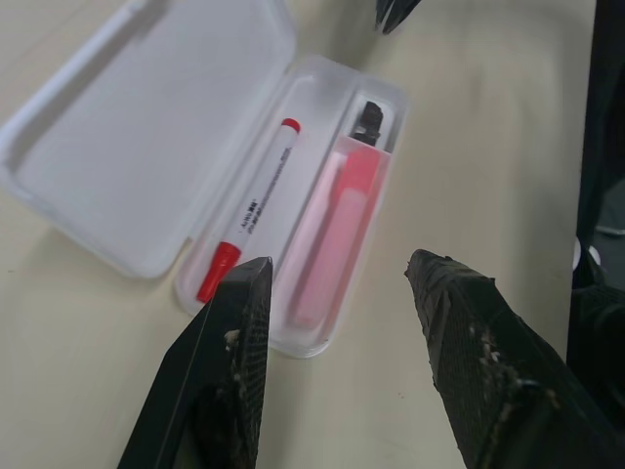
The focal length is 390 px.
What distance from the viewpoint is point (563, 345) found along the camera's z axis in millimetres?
226

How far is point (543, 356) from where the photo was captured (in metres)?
0.062

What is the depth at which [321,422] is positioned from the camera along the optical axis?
18.3 cm

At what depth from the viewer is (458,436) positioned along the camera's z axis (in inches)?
3.02

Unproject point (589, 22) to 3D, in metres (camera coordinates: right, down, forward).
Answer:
(0.258, -0.200, 0.353)

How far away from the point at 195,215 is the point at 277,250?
49 millimetres

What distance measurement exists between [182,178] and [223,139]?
41mm

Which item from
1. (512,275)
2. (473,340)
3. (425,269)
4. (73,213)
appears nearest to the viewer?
(473,340)

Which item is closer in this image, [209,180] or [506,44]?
[209,180]

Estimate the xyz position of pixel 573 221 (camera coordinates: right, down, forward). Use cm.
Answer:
(18.0, -1.1, 26.1)

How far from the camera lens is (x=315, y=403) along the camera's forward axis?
18.6 centimetres

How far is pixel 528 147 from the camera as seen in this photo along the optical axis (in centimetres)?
28.2

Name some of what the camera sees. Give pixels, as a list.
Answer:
- open pencil case [146, 147]

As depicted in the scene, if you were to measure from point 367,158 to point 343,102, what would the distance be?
53 millimetres

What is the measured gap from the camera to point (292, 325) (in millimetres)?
199

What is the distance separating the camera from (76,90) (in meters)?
0.145

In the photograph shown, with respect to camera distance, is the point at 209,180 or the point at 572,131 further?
the point at 572,131
